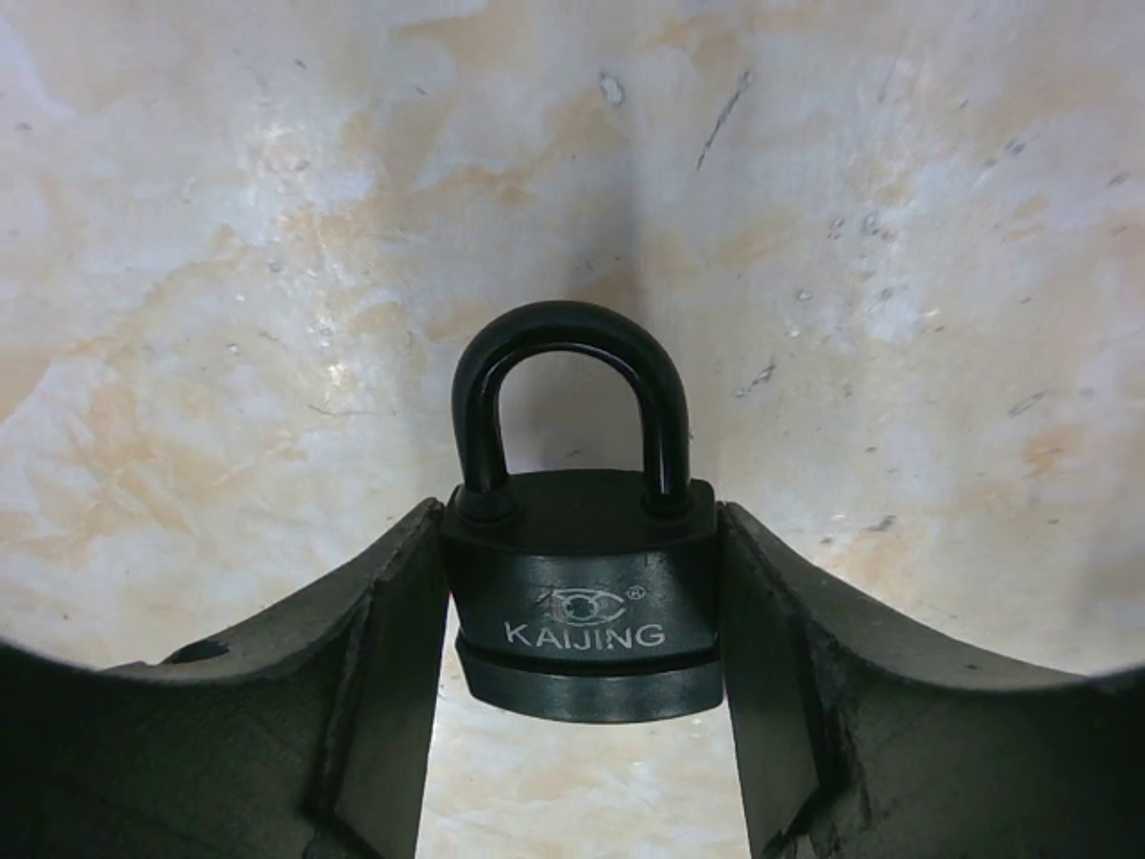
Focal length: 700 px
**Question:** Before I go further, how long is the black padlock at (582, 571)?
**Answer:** approximately 3.0 inches

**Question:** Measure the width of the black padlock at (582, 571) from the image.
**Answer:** approximately 2.0 inches

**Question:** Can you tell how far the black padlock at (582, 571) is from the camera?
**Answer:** approximately 4.7 inches

